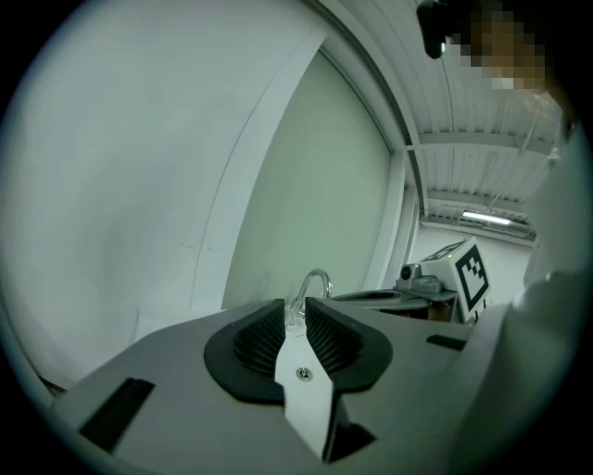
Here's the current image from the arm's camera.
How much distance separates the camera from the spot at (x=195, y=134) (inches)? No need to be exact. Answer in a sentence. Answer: In this image, the depth of the spot at (x=195, y=134) is roughly 10 inches.
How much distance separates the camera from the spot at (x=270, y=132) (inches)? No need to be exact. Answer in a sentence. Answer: In this image, the depth of the spot at (x=270, y=132) is roughly 15 inches.
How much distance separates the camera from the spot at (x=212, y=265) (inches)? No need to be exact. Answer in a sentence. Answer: In this image, the depth of the spot at (x=212, y=265) is roughly 14 inches.
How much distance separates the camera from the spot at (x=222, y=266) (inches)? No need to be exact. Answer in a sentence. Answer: In this image, the depth of the spot at (x=222, y=266) is roughly 15 inches.
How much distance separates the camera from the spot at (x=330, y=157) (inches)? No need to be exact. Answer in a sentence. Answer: In this image, the depth of the spot at (x=330, y=157) is roughly 31 inches.
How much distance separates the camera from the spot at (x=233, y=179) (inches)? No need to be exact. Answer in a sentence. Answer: In this image, the depth of the spot at (x=233, y=179) is roughly 14 inches.
